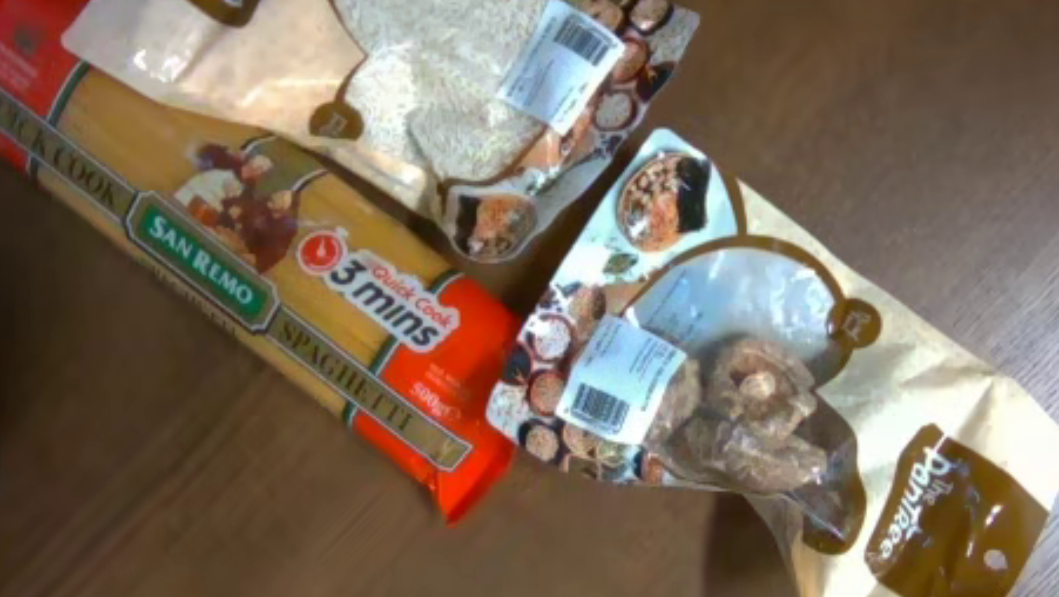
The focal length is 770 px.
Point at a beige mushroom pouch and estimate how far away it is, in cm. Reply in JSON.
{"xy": [722, 367], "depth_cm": 32.4}
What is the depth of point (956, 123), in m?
0.34
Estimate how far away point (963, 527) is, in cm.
31.3
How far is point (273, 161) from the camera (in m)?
0.33
